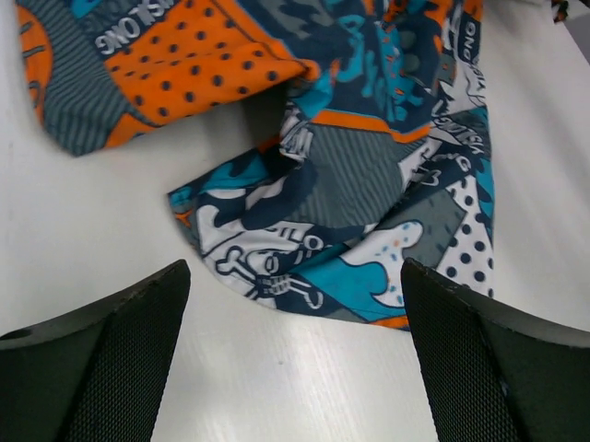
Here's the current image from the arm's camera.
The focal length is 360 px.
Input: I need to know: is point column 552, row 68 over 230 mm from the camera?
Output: Yep.
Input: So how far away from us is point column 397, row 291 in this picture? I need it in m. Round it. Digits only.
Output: 0.30
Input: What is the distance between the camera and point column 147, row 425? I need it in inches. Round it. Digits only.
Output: 4
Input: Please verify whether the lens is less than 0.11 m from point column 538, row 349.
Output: Yep.
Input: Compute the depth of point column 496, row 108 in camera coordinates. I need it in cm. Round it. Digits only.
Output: 45
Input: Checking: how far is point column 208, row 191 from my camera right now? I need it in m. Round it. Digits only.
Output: 0.26
